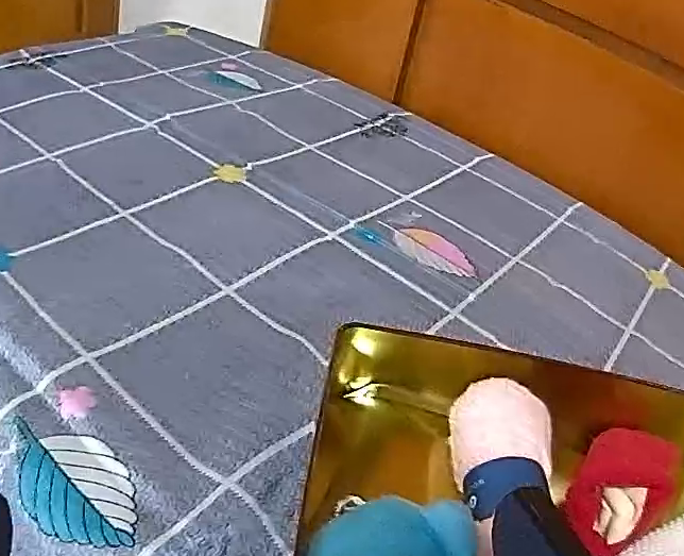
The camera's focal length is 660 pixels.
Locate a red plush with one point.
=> (618,485)
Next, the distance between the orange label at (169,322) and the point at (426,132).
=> This photo doesn't show any orange label.
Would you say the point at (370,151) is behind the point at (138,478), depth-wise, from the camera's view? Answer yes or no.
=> Yes
